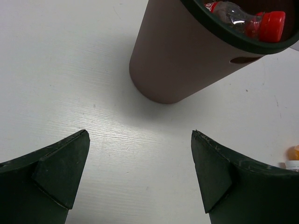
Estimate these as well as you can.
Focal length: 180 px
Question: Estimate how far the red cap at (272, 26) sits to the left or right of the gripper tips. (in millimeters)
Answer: Right 133 mm

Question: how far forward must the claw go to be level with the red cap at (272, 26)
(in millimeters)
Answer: Approximately 105 mm

